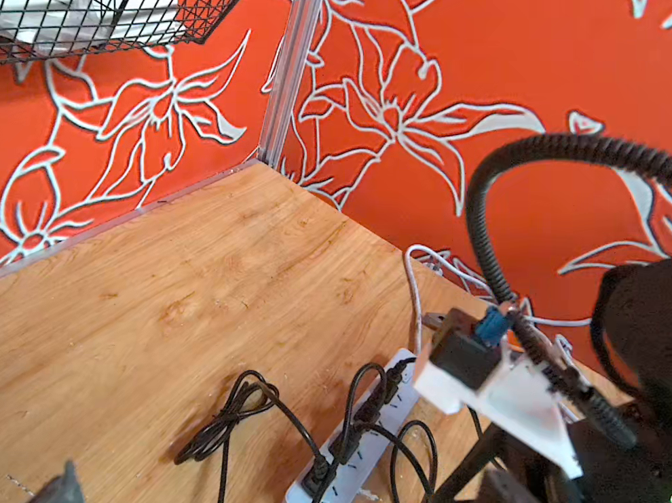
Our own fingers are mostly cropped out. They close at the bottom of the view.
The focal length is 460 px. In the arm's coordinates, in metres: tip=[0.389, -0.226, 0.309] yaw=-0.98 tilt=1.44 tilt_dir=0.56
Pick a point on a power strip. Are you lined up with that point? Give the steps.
Power strip: pixel (329, 495)
Where the gripper would land if lowered straight down: below the picture
Offset right in the picture: about 0.107 m
Offset up in the picture: about 0.153 m
Picture right, in the arm's axes = (cos(yaw), sin(yaw)) = (cos(-0.98), sin(-0.98)) = (0.557, -0.830)
Picture up, in the arm's axes = (-sin(yaw), cos(yaw)) = (0.830, 0.557)
Move = offset right * picture right + offset up * picture up = 0.107 * (0.557, -0.830) + 0.153 * (0.830, 0.557) = (0.187, -0.004) m
Target = tip + move = (0.389, -0.226) + (0.187, -0.004) = (0.576, -0.230) m
Distance to move = sqrt(0.187^2 + (-0.004)^2) = 0.187 m
Lined up (within 0.02 m)? 0.187 >= 0.02, so no
